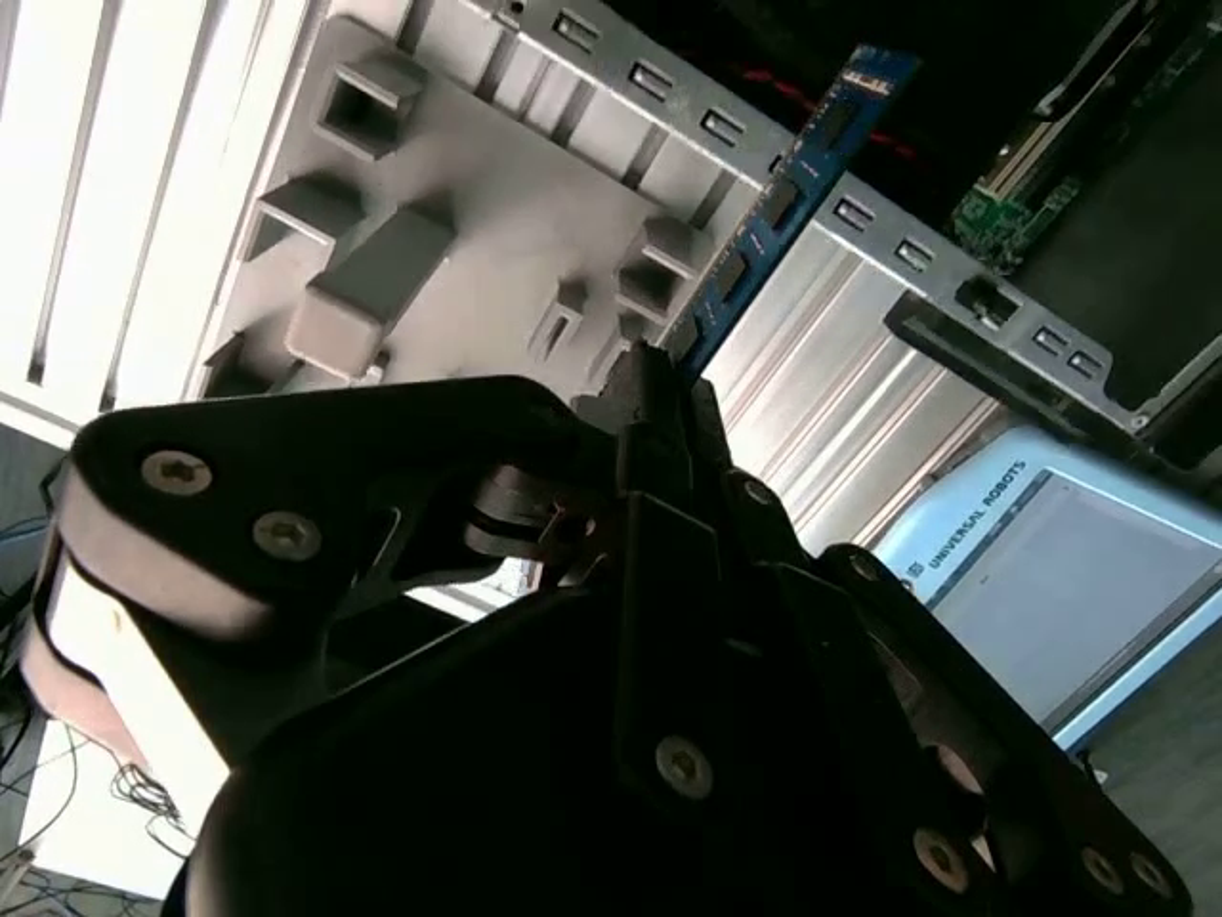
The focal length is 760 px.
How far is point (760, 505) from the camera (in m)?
0.128
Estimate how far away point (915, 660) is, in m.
0.107
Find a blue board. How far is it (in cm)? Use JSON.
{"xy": [875, 75], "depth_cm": 14.7}
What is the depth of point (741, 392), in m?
0.426
